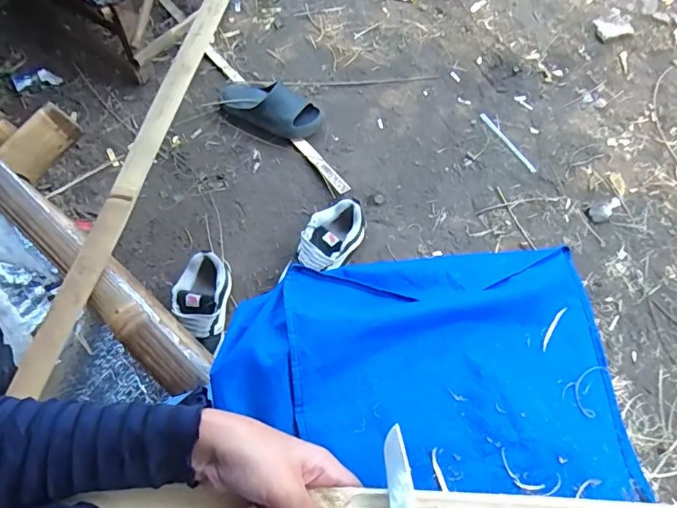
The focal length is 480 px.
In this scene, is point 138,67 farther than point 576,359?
Yes

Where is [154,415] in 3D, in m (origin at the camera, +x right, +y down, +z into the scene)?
(-0.134, 0.118, 0.348)

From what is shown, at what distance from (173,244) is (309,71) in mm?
635

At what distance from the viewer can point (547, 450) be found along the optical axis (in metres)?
0.421

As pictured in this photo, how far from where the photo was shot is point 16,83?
1.287 m

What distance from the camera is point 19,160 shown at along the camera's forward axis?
2.213ft

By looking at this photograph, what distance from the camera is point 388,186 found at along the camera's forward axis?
1228 mm

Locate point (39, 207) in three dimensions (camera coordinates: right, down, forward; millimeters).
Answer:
(-383, -59, 612)

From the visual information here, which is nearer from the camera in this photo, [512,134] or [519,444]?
[519,444]

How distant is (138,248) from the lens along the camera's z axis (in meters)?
1.159

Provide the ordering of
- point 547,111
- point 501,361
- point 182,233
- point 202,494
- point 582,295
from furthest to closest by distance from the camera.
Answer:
point 547,111, point 182,233, point 582,295, point 501,361, point 202,494

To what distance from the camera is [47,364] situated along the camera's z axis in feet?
1.816

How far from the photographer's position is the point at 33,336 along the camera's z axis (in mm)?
570

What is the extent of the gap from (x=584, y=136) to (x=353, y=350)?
45.21 inches

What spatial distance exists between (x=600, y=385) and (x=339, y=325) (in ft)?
0.995

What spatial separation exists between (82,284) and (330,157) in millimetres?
802

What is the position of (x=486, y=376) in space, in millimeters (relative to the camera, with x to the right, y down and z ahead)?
(139, 115, 446)

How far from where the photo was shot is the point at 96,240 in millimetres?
572

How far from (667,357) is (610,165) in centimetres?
49.0

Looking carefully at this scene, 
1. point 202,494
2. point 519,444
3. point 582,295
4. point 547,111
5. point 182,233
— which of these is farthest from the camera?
point 547,111

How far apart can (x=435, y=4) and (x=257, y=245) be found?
0.966 meters

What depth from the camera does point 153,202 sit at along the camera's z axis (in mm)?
1209

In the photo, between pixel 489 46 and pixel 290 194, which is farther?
pixel 489 46
